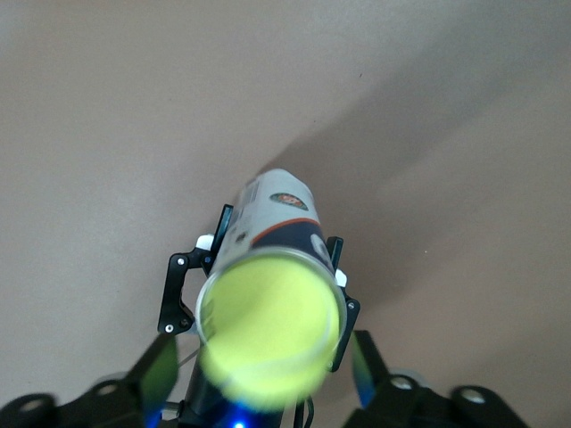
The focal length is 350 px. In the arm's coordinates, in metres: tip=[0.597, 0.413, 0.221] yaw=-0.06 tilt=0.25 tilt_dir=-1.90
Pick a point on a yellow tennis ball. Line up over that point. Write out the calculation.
Yellow tennis ball: at (268, 311)
Going straight down, the gripper lands at: (264, 340)
Offset right in the image ≈ 0.004 m
Offset up in the image ≈ 0.024 m
Image right, in the arm's axes = (cos(yaw), sin(yaw)) = (cos(-0.06), sin(-0.06)) = (0.998, -0.060)
Image up, in the arm's axes = (-sin(yaw), cos(yaw)) = (0.060, 0.998)
Move = offset right × image right + offset up × image up = 0.004 × (0.998, -0.060) + 0.024 × (0.060, 0.998) = (0.005, 0.024) m
Goal = tip + move = (0.597, 0.413) + (0.005, 0.024) = (0.602, 0.437) m
Distance to move = √(0.005² + 0.024²) = 0.025 m
Lined up to begin with (within 0.02 m)? 0.025 ≥ 0.02, so no
